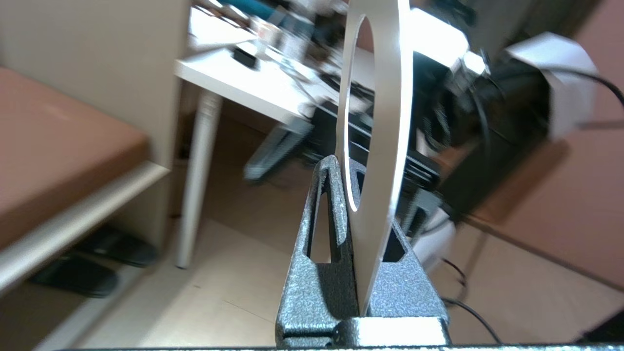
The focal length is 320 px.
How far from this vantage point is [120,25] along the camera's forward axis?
0.68 meters

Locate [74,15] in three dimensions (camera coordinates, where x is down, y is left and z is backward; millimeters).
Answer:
(-364, 512, -686)

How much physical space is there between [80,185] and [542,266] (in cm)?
252.2

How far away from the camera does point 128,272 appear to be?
95.1cm

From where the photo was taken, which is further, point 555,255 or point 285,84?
point 555,255

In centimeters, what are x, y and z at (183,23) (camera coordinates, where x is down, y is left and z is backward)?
(-33.1, 26.2, -65.3)

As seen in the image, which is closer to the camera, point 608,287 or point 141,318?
point 141,318

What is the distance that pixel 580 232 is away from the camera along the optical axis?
76.76 inches

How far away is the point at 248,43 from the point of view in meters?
0.94

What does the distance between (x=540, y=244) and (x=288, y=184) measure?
1.72 m

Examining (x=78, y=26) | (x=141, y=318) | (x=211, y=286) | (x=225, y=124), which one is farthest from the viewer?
(x=225, y=124)

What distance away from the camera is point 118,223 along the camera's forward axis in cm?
100.4

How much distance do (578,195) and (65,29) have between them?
8.039 feet

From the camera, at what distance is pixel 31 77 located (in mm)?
788

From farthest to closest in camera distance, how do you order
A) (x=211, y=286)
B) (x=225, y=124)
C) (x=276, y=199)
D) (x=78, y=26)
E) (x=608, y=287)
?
(x=608, y=287), (x=225, y=124), (x=276, y=199), (x=211, y=286), (x=78, y=26)

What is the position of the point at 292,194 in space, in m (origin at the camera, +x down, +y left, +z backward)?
(0.066, 0.092, -1.653)

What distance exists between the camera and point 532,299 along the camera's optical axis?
1.73m

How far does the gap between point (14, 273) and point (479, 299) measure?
1732 millimetres

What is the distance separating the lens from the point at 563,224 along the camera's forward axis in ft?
6.39

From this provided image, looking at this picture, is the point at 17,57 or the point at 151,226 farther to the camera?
the point at 151,226

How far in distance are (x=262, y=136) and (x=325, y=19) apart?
3.290 ft

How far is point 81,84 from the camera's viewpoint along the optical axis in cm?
76.9

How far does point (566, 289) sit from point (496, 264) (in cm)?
56.8
